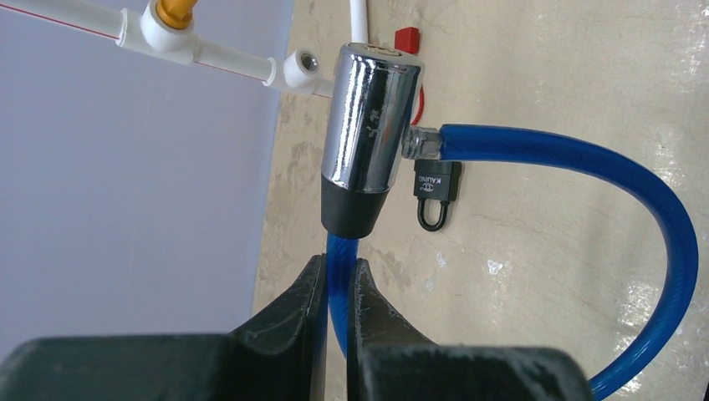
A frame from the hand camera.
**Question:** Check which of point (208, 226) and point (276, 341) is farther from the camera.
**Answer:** point (208, 226)

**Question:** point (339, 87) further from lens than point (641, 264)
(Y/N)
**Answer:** N

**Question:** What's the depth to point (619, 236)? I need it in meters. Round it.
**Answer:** 0.31

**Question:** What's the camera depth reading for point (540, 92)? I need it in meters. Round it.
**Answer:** 0.37

